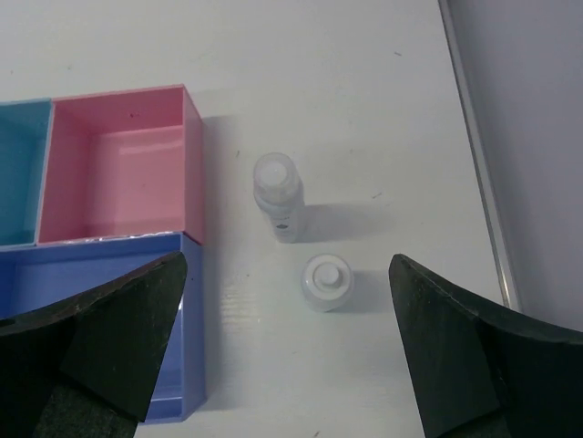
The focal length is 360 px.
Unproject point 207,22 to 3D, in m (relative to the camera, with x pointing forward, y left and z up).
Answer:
(0.507, 0.132, 0.277)

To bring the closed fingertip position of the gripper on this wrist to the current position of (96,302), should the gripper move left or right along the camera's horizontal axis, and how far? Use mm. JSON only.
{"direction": "left", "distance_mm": 46}

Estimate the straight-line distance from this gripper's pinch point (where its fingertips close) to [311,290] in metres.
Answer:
0.122

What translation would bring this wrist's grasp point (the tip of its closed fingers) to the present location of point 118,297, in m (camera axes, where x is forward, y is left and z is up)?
(-0.052, 0.043, -0.003)

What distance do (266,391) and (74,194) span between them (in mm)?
308

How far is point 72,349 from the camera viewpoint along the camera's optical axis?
77 mm

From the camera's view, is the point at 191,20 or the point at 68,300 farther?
the point at 191,20

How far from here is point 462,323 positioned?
0.083 meters

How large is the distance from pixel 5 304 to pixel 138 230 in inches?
6.31

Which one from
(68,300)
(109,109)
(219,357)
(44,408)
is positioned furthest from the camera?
(109,109)

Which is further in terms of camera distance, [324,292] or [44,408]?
[324,292]

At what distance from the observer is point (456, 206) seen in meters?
0.420

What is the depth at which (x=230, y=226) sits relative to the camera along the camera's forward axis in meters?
0.421

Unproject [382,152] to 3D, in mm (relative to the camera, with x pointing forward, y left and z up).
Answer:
(442, -102, 78)

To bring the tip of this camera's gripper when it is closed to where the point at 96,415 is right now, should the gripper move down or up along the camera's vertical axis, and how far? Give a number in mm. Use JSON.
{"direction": "down", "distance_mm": 30}

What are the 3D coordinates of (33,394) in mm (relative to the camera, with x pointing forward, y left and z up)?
(67, 50, -34)

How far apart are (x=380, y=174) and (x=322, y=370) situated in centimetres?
23.3

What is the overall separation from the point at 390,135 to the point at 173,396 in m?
0.387

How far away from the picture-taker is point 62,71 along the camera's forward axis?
1.610 feet

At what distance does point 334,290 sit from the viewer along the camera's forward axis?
0.265 meters

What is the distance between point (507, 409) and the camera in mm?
66

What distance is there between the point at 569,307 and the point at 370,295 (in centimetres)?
19.2

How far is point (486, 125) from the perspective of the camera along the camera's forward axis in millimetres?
450

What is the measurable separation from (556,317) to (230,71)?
0.479 metres

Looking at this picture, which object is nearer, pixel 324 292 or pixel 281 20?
pixel 324 292

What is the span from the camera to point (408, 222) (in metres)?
0.417

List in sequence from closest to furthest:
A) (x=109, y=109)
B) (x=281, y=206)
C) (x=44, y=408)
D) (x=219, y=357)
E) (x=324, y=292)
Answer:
(x=44, y=408)
(x=324, y=292)
(x=281, y=206)
(x=219, y=357)
(x=109, y=109)
